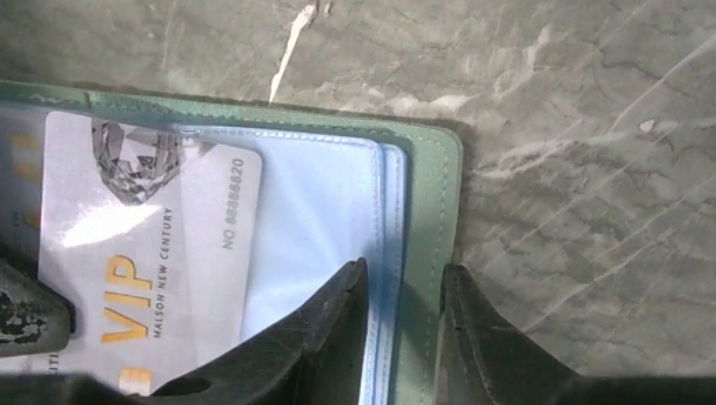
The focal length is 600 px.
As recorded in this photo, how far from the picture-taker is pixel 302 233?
15.7 cm

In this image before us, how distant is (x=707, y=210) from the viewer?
130 millimetres

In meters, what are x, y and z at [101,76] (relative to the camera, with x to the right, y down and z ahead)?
(-0.068, -0.034, 0.168)

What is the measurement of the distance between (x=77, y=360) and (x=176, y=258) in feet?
0.140

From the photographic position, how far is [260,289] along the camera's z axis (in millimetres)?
163

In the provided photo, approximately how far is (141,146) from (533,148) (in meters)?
0.099

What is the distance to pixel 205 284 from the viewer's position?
0.544ft

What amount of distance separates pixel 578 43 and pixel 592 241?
0.155 feet

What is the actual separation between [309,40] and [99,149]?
2.43 inches

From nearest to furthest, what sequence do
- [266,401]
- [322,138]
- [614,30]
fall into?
[266,401], [614,30], [322,138]

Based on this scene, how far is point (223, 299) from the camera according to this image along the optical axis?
0.545 ft

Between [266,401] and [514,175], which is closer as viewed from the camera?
[266,401]

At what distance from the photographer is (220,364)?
0.283ft

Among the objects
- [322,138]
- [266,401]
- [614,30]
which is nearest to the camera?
[266,401]

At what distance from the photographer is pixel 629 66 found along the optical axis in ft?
0.417

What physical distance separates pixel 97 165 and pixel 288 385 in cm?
10.9

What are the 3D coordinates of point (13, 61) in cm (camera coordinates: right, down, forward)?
(-9.4, -3.9, 17.6)

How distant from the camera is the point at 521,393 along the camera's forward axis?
6.9 cm

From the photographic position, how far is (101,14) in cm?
16.3

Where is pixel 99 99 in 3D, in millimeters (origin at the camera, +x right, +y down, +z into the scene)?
(-69, -28, 169)

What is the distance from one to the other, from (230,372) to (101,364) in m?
0.111

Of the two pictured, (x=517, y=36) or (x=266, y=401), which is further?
(x=517, y=36)

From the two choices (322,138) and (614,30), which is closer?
(614,30)
